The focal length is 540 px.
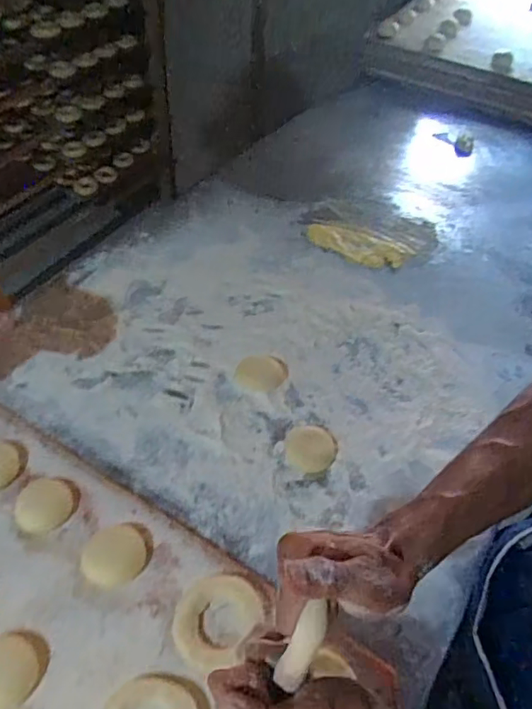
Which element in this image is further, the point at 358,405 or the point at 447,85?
the point at 447,85

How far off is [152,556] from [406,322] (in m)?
0.437

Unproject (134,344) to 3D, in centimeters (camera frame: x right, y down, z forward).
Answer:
(-16.4, -1.2, 66.6)

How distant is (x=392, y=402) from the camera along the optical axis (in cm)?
63.7

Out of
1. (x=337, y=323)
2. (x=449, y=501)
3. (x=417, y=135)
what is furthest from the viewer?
(x=417, y=135)

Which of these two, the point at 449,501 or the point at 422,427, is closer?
the point at 449,501

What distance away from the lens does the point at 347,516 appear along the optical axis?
1.781ft

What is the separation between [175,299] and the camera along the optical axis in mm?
726

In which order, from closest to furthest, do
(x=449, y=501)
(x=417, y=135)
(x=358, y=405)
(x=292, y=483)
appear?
(x=449, y=501) < (x=292, y=483) < (x=358, y=405) < (x=417, y=135)

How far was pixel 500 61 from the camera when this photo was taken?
48.10 inches

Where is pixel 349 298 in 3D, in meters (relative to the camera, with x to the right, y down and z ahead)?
(0.116, -0.077, 0.744)

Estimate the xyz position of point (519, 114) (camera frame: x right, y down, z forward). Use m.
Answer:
(0.546, -0.517, 1.156)

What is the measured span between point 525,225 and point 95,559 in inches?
32.19

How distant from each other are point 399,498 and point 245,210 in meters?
0.510

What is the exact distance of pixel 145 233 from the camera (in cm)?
81.3

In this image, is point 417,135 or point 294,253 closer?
point 294,253

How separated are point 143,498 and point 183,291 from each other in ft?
0.995

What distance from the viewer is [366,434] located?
1.993ft

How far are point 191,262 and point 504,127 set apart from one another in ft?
2.613

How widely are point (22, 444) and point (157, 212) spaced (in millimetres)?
434

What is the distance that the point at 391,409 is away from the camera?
0.631 metres

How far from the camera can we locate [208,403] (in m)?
0.619

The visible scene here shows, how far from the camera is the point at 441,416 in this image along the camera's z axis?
0.626 metres
